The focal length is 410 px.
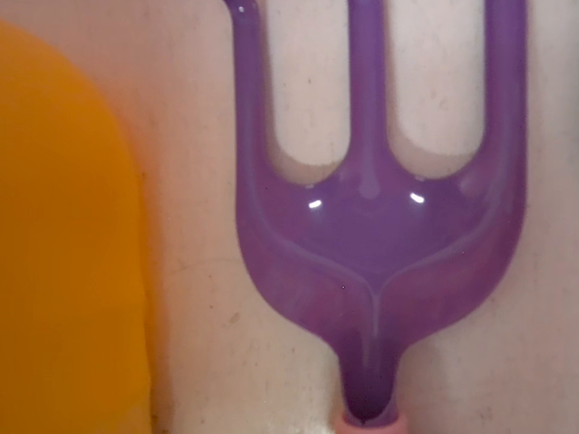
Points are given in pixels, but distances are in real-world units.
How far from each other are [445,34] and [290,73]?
3.9 centimetres

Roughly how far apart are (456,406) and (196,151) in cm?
9.3

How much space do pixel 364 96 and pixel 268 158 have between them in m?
0.029

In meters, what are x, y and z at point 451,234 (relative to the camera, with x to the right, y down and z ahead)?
(0.035, 0.003, 0.083)

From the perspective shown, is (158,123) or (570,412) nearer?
(570,412)

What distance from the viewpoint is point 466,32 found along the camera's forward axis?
0.291 feet

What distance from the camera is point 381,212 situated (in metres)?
0.090

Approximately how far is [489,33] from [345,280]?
0.196ft

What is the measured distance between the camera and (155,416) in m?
0.130

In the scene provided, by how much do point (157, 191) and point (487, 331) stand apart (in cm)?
9.6

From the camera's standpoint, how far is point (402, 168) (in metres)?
0.089

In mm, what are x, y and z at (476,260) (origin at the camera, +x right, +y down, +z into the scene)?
(40, 9, 81)

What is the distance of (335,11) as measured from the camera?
0.101 m

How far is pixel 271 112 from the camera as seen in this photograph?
0.359ft

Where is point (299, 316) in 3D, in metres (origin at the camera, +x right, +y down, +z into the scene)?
(0.003, 0.022, 0.098)

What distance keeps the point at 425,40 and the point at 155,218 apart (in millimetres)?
85

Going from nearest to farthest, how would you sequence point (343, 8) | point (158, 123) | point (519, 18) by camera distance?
point (519, 18), point (343, 8), point (158, 123)

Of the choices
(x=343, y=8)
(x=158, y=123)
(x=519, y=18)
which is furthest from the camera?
(x=158, y=123)

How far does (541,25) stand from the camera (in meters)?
0.082

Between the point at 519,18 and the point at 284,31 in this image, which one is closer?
the point at 519,18

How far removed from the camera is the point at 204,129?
11.8cm

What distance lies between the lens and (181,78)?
120mm

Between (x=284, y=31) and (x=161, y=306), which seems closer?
(x=284, y=31)
